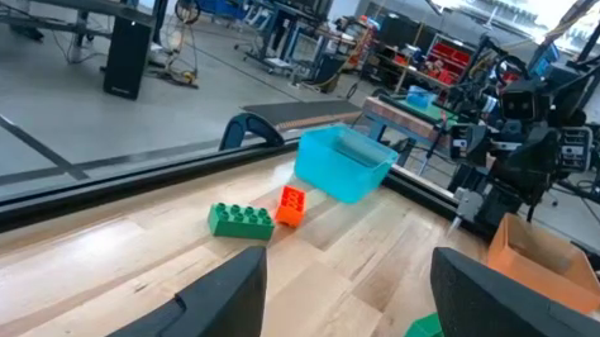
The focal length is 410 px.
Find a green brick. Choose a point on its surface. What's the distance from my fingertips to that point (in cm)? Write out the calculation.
Where the fingertips would meet: at (357, 268), depth: about 11.0 cm
Green brick: at (238, 222), depth: about 42.8 cm
Ahead = object depth - fingertip depth = 42.8 - 11.0 = 31.8 cm
Right of the fingertips: about -9.4 cm
Down from the fingertips: about 0.8 cm
Straight-line distance = sqrt(ahead^2 + right^2 + down^2) = sqrt(31.8^2 + (-9.4)^2 + 0.8^2) = 33.2 cm
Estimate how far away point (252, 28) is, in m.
4.94
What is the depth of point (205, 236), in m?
0.42
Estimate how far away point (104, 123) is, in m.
2.75
